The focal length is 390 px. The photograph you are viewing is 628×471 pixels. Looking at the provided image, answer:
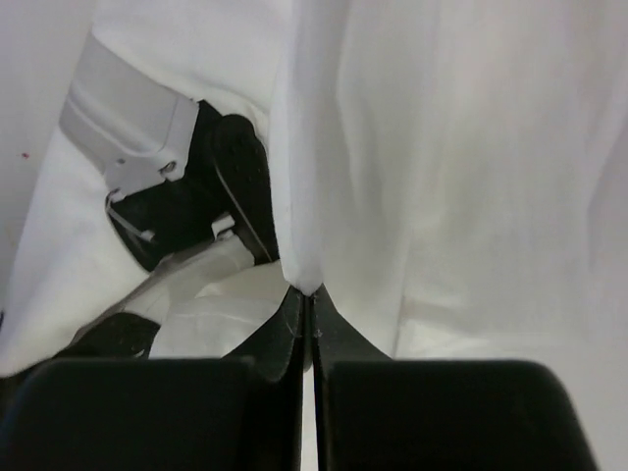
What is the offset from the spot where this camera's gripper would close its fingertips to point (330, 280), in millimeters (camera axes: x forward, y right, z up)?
(26, 10, 1)

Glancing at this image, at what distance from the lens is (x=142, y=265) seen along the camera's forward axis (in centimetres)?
14.8

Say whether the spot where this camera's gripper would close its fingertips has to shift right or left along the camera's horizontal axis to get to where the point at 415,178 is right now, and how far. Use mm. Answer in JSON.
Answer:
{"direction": "right", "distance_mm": 47}

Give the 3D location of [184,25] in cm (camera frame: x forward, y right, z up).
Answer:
(14.2, -4.7, 7.9)

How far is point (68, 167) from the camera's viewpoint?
5.93 inches

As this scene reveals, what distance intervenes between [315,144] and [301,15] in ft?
0.16

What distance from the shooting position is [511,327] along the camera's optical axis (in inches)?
7.14

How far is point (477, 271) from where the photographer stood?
0.577 feet

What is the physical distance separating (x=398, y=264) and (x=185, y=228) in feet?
0.31

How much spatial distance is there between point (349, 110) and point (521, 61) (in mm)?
69

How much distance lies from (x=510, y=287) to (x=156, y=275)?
0.522ft

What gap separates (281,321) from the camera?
10.3 centimetres

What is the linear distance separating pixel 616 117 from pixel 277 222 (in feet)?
0.47

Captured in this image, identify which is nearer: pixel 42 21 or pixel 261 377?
pixel 261 377

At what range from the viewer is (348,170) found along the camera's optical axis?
0.17m

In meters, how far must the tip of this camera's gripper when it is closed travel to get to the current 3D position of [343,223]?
0.04

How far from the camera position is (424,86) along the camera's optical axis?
0.15 metres

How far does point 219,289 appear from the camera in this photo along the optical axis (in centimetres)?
16.9

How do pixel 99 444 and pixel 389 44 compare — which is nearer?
pixel 99 444

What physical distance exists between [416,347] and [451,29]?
0.461ft

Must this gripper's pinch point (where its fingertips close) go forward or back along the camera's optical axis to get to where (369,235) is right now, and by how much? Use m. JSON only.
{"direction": "forward", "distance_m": 0.026}

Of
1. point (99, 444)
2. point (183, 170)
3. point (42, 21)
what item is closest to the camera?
point (99, 444)

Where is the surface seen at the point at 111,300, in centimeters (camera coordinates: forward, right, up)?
(15.7, -8.3, -2.7)

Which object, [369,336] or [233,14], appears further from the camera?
[369,336]

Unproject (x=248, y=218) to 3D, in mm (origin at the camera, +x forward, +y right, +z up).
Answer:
(153, -25, 7)

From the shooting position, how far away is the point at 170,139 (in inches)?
5.45

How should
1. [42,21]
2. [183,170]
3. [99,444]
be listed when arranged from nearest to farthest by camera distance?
1. [99,444]
2. [183,170]
3. [42,21]
